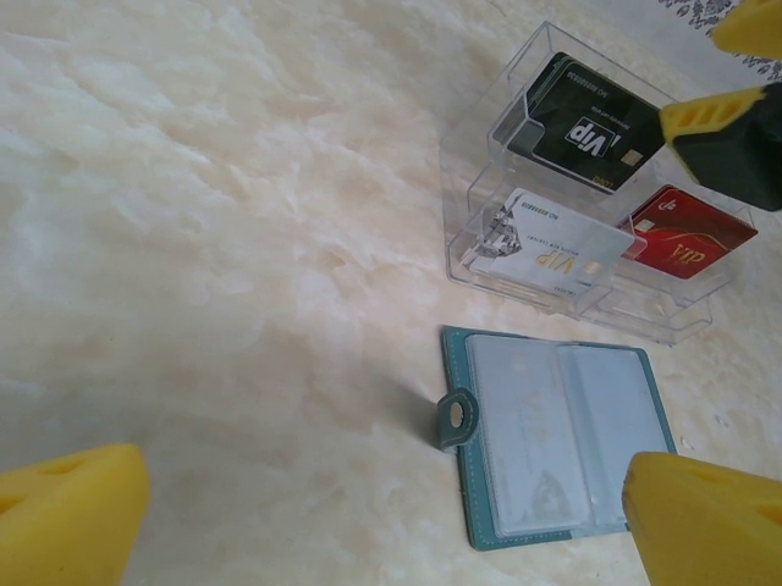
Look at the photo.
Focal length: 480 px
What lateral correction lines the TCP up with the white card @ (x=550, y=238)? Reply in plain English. 3.6 inches to the right, more or less.
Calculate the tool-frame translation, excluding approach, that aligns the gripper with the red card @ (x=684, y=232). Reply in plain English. The in-plane displacement from the gripper axis to the red card @ (x=684, y=232) amounts to 7.3 inches to the right and 0.8 inches down.
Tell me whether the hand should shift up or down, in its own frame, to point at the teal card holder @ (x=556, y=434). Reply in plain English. In the gripper's own frame, pointing straight at the teal card holder @ (x=556, y=434) requires the gripper to move down.
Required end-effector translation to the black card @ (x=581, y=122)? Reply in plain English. 3.9 inches to the right, 1.8 inches up and 7.6 inches forward from the fingertips.
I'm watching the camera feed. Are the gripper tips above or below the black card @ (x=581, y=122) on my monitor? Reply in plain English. In the 2D image, the gripper tips are below the black card @ (x=581, y=122).
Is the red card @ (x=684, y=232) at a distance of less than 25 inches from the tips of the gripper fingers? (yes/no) yes
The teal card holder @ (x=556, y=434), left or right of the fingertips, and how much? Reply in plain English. From here, 3.4 inches to the right.
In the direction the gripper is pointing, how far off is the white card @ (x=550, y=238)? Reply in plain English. I'd say 7.3 inches.
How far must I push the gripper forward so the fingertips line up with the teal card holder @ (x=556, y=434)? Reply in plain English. Something like 4.7 inches.
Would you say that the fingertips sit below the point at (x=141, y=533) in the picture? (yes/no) No.
